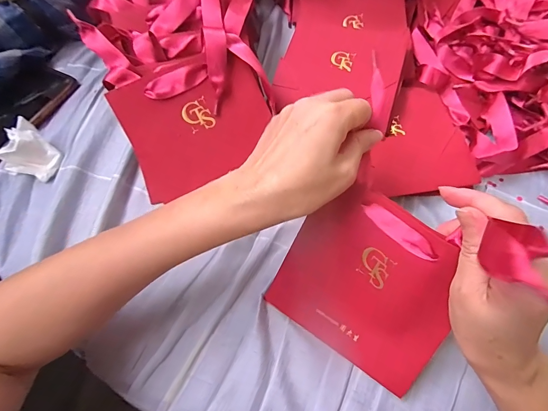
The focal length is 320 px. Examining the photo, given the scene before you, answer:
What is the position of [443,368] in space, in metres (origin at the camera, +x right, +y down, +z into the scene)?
(0.148, 0.142, 0.265)

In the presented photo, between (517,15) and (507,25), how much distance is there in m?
0.023

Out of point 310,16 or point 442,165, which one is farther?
point 310,16

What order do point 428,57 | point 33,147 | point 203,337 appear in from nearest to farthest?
1. point 203,337
2. point 33,147
3. point 428,57

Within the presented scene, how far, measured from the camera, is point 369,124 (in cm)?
23.8

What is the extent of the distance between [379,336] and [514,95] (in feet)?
1.091

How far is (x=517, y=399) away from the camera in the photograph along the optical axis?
18.9 cm

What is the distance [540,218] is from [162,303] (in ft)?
1.289

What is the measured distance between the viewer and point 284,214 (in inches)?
8.24

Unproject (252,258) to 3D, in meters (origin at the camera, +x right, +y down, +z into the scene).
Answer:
(-0.020, 0.052, 0.315)

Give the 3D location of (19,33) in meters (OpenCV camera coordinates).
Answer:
(-0.309, -0.210, 0.417)

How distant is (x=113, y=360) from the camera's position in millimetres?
289

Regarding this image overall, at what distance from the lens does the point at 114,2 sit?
14.17 inches

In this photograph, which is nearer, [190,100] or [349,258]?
[349,258]

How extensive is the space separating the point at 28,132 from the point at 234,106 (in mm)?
223

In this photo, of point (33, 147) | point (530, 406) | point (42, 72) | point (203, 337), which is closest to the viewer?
point (530, 406)

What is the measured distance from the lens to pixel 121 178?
0.355 metres

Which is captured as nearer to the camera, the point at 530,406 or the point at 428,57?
the point at 530,406

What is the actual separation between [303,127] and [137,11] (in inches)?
11.05

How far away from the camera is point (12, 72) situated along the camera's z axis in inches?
16.70

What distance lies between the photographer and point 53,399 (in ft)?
2.790

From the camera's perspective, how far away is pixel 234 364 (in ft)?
0.910

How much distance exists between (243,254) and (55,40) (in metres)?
0.393
